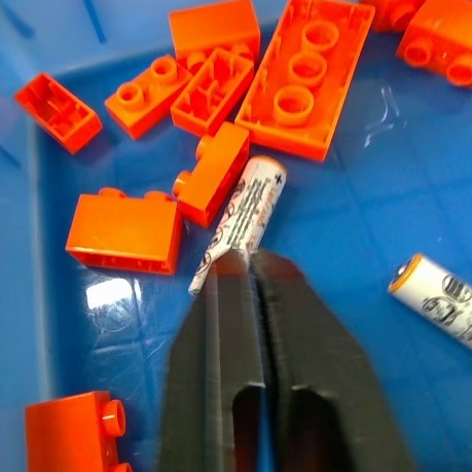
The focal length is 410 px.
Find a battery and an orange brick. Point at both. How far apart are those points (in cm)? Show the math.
Battery: at (436, 294), depth ≈ 11.5 cm
Orange brick: at (292, 104), depth ≈ 14.5 cm
Offset across the image ≈ 7.2 cm
Depth offset = 14.5 - 11.5 = 3.0 cm
Total distance = √(offset across the image² + depth offset²) = √(7.2² + 3.0²) = 7.8 cm
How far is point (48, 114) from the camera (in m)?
0.157
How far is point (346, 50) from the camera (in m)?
0.150
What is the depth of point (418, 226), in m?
0.136
